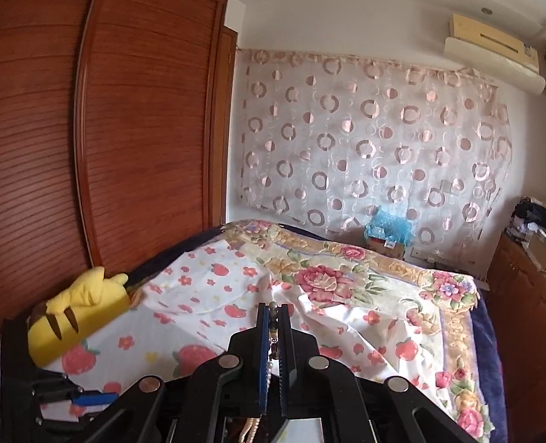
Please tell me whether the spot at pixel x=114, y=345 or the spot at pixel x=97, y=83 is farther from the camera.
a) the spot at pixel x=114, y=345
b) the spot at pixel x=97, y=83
b

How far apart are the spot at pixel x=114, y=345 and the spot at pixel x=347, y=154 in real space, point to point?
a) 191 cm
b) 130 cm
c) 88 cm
a

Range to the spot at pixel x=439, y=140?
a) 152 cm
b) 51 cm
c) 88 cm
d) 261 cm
a

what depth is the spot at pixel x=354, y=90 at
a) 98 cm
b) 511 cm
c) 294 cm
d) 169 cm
d

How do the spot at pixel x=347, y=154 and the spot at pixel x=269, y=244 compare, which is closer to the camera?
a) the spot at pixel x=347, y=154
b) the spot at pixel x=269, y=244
b

